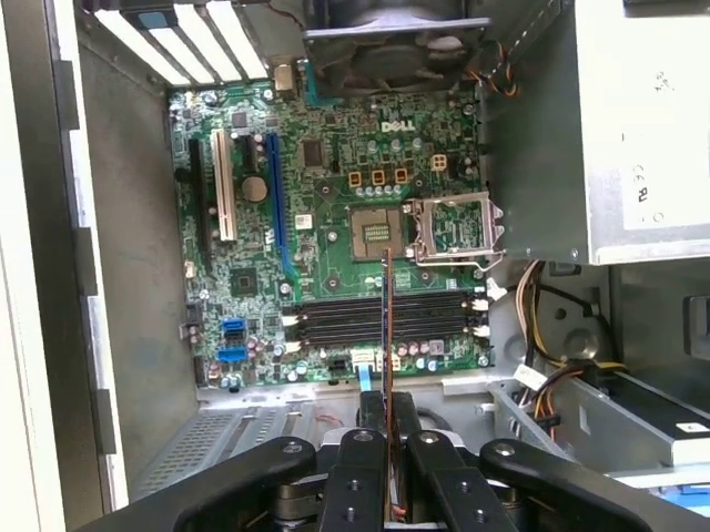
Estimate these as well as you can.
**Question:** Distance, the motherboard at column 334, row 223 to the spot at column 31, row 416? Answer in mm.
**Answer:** Approximately 305 mm.

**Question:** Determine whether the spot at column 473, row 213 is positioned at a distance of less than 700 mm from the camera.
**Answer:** Yes.

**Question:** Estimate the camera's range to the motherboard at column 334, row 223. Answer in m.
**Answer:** The camera is 0.351 m from the motherboard at column 334, row 223.

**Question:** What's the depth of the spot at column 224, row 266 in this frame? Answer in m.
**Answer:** The camera is 0.353 m from the spot at column 224, row 266.

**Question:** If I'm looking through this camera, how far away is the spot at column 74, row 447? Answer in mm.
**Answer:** I'd estimate 202 mm.

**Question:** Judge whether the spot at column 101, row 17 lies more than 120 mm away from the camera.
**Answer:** Yes.

